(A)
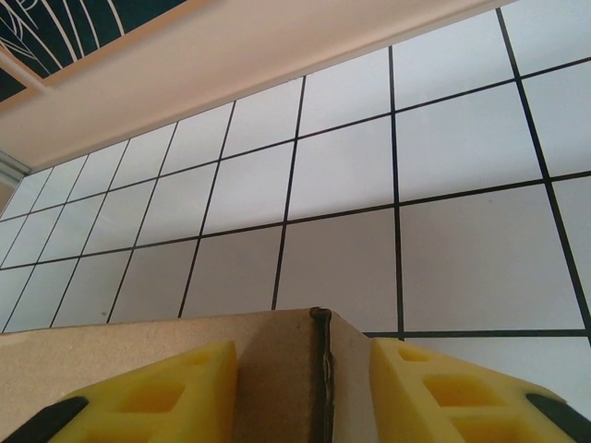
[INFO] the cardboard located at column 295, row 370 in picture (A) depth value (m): 0.087
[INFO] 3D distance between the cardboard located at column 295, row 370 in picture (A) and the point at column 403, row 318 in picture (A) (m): 0.171
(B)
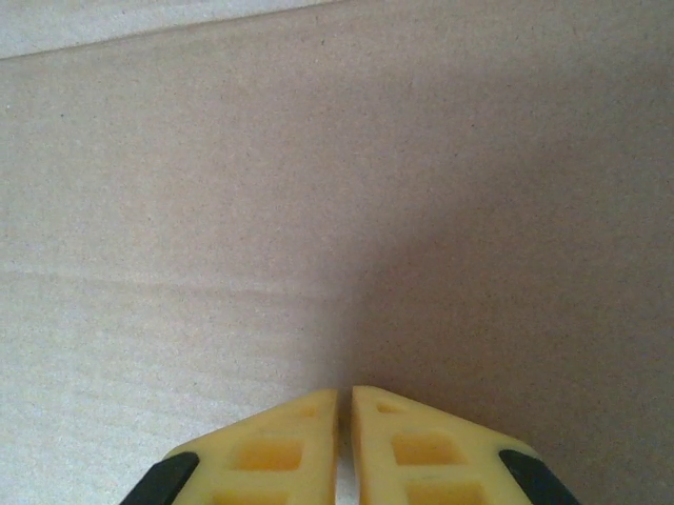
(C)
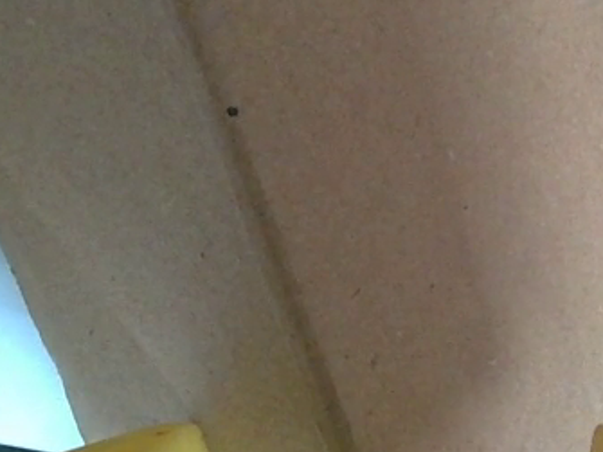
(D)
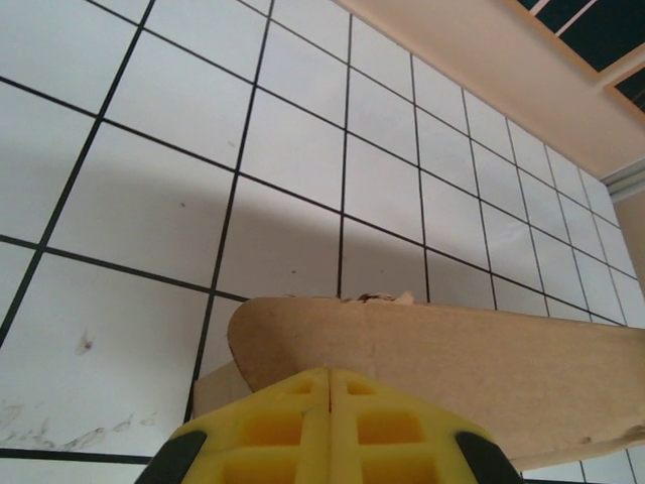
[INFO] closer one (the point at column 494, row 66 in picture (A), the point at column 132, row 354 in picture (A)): point at column 132, row 354 in picture (A)
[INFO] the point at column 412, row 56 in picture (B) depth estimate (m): 0.095
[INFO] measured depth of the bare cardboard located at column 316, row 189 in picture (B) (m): 0.103
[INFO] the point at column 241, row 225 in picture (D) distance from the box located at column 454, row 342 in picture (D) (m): 0.196
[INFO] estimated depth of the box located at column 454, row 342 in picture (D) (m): 0.138
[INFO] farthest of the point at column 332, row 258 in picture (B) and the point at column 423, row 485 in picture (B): point at column 332, row 258 in picture (B)
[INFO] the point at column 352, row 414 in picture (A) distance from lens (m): 0.094
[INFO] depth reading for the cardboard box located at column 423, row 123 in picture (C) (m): 0.090
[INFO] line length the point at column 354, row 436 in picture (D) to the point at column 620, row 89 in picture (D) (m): 0.772
